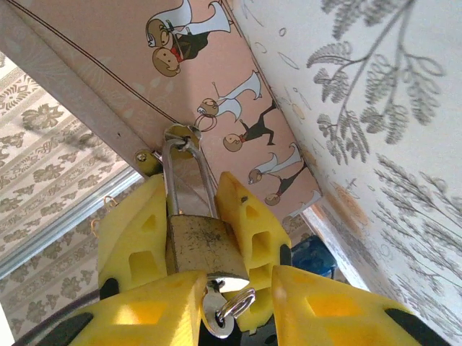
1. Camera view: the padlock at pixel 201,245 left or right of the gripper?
left
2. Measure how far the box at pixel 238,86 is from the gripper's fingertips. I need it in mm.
approximately 97mm
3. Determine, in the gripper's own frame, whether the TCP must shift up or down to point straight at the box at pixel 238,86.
up
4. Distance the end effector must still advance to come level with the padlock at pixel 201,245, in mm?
approximately 9mm
